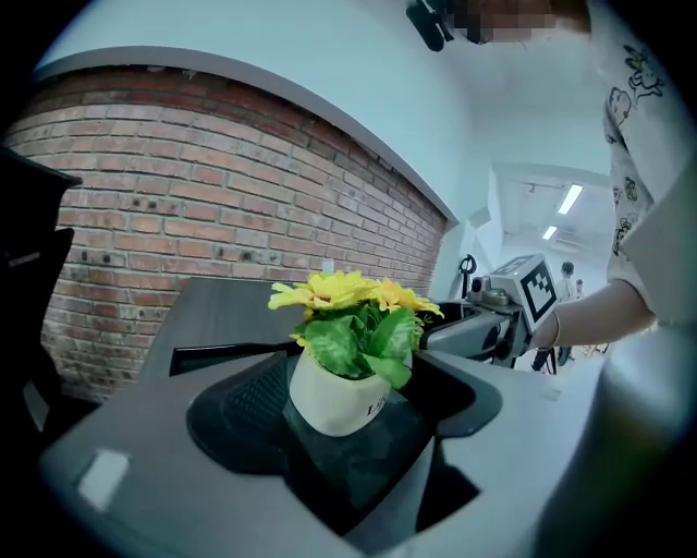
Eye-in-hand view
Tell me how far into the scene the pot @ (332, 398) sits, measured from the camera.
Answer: 4.9 inches
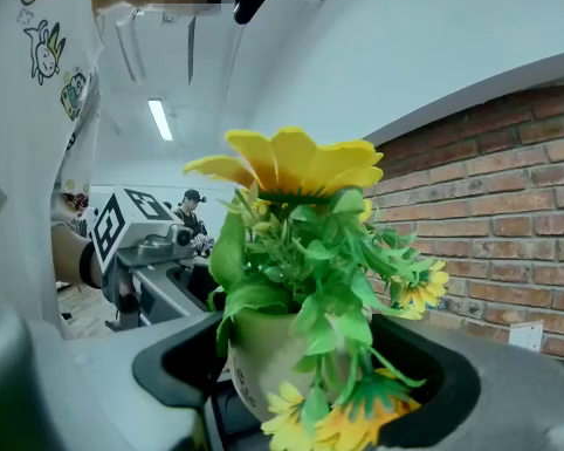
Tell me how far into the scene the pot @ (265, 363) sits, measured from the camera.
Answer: 2.5 inches
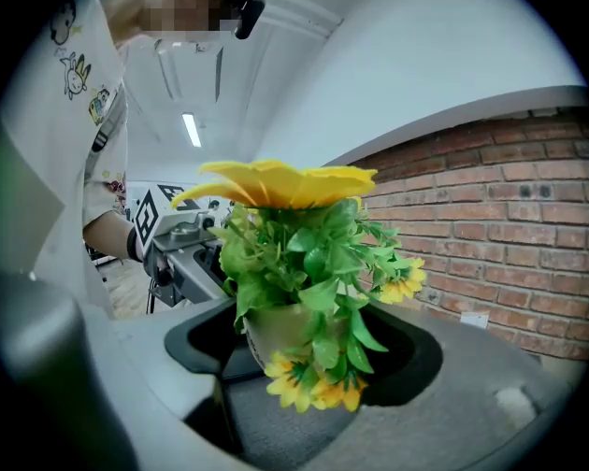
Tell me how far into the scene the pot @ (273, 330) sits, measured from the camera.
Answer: 2.7 inches
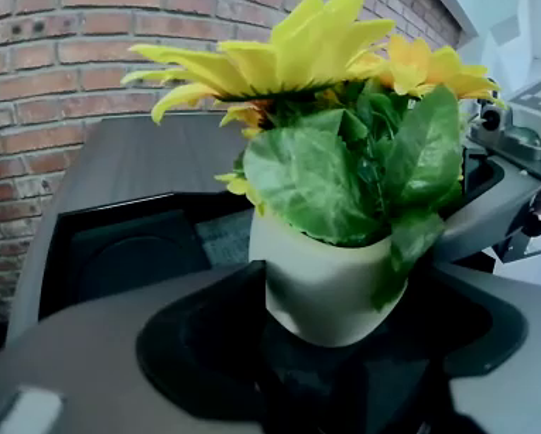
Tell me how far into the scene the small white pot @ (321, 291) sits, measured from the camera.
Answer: 3.3 inches
